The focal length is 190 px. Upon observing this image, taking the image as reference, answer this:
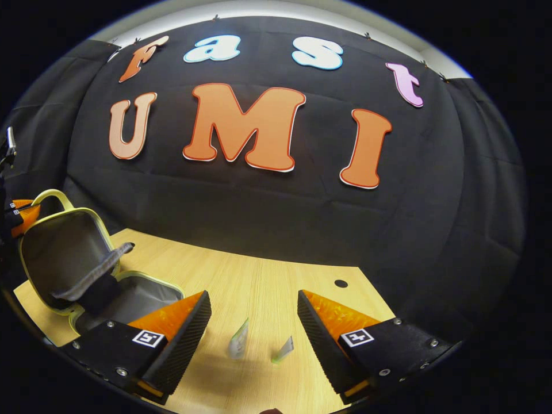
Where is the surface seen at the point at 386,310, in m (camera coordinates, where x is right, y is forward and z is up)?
(0.395, 0.449, -0.388)

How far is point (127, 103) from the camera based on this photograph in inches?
17.72

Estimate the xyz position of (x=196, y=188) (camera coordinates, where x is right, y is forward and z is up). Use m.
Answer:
(-0.270, 0.587, 0.072)

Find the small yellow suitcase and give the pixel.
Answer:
(72,259)

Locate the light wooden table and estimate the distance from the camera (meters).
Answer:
(250, 282), 0.543 meters

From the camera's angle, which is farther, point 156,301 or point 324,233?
point 324,233

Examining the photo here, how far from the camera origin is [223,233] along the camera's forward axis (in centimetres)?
65.1

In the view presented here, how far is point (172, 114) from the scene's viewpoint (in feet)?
1.610

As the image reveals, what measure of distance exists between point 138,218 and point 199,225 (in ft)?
0.981

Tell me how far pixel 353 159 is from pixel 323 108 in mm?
211

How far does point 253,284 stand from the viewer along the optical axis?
535mm

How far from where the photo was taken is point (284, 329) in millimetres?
366

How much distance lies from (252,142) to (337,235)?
472 millimetres

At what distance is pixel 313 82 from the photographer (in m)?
0.475

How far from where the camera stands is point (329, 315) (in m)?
0.101

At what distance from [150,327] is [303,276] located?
62.3 centimetres

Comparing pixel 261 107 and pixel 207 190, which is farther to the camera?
pixel 207 190

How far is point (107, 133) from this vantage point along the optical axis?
482 mm

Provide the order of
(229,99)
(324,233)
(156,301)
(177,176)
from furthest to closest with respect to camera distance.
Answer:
(324,233) → (177,176) → (229,99) → (156,301)
